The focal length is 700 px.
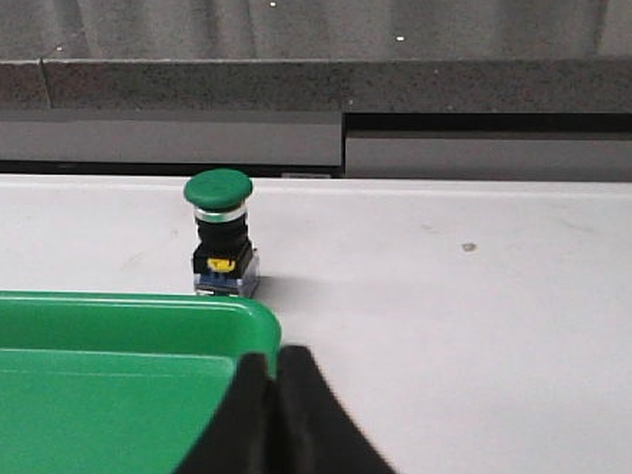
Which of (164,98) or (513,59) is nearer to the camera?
(513,59)

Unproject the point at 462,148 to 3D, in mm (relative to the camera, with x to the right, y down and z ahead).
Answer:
(110, -67, 539)

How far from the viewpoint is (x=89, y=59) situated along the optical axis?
51.3 cm

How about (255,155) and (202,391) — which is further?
(255,155)

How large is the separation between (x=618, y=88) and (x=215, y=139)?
0.290m

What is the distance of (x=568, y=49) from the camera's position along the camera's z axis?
0.499 m

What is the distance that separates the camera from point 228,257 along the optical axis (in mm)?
390

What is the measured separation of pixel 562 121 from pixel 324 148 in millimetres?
173

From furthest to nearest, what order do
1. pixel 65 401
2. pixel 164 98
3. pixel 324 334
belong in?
pixel 164 98 > pixel 324 334 > pixel 65 401

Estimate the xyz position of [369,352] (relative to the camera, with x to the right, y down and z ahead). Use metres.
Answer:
(0.028, 0.062, 0.381)

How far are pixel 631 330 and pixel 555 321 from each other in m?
0.038

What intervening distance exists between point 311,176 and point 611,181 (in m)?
0.223

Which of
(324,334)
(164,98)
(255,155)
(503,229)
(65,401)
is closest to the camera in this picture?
(65,401)

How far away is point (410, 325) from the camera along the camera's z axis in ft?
1.313

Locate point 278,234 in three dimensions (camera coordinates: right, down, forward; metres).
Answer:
(-0.026, -0.002, 0.484)

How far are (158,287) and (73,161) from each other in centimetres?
19.7

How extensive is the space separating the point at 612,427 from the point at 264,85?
0.310 meters

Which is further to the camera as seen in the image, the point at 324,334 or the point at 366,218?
the point at 366,218

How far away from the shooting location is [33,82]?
51.9cm

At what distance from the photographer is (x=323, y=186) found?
54.0cm

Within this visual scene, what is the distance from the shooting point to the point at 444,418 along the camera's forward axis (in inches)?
13.45

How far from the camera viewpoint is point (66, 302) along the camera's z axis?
379 millimetres

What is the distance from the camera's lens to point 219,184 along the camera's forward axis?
0.386 meters
